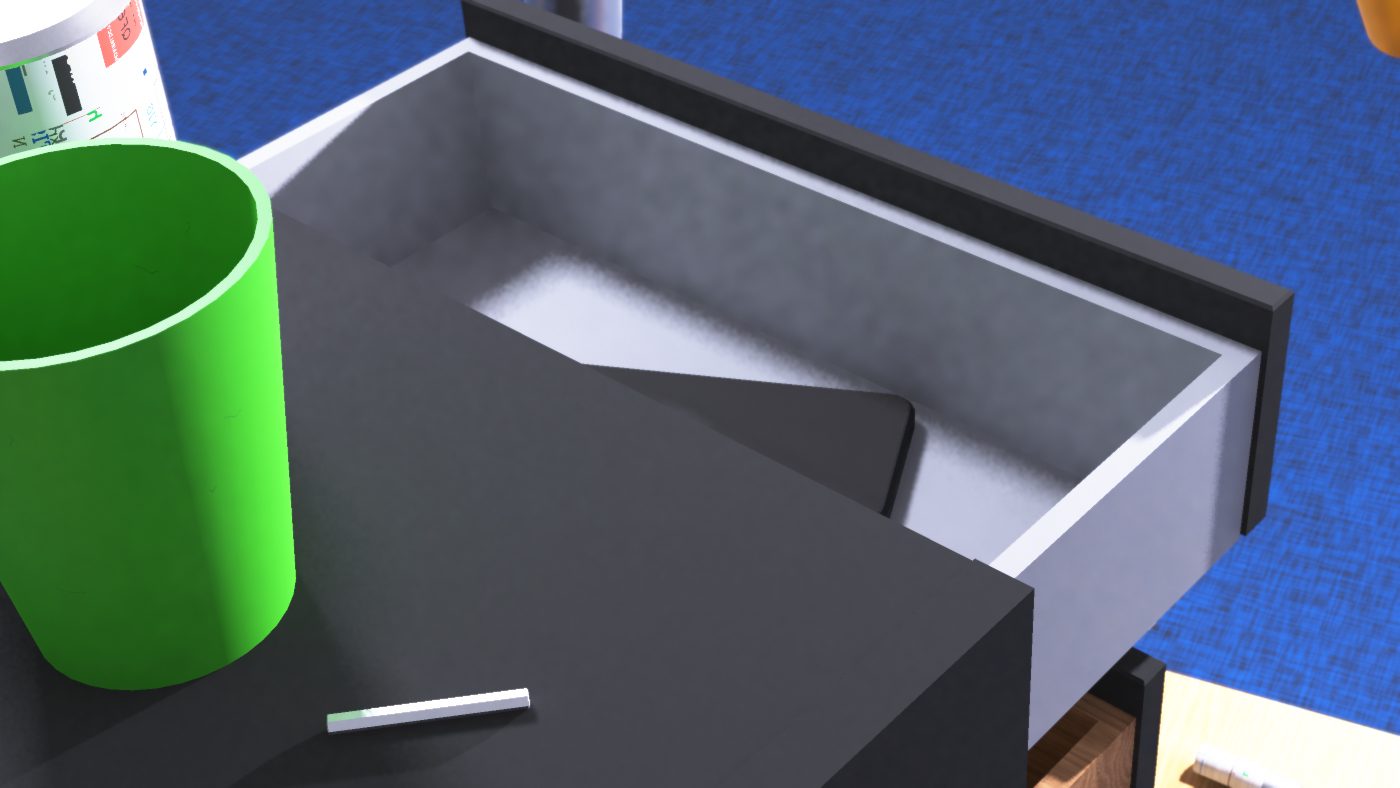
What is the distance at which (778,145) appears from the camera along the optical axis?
0.698 m

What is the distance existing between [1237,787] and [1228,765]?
0.036 feet

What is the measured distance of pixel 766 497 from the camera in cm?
50.9

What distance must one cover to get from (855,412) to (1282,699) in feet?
5.046

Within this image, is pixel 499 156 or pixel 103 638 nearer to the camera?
pixel 103 638

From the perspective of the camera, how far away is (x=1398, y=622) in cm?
217.3

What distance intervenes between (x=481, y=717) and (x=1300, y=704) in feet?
5.822

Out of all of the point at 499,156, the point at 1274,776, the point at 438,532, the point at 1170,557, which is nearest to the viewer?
the point at 438,532

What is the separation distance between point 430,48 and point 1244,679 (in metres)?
1.775

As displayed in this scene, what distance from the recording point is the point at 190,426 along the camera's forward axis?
0.426m

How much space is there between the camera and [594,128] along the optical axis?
74.9cm

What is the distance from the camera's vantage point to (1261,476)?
24.84 inches

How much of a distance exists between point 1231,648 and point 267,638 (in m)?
1.811

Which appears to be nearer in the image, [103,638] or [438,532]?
[103,638]

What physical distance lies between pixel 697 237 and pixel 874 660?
0.303 m

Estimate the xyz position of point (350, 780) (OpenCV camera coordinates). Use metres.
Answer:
(-0.074, 0.082, 0.444)

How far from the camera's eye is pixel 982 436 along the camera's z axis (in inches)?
26.98

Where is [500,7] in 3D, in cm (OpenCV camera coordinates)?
(-7.3, -14.2, 77.0)

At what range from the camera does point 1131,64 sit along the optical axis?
3147 mm

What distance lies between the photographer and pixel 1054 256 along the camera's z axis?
63.6 cm

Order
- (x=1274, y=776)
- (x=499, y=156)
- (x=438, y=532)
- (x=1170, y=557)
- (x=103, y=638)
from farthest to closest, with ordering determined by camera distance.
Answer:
(x=1274, y=776) > (x=499, y=156) > (x=1170, y=557) > (x=438, y=532) > (x=103, y=638)

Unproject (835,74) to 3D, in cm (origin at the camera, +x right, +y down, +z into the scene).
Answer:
(20.6, -48.6, 318.3)
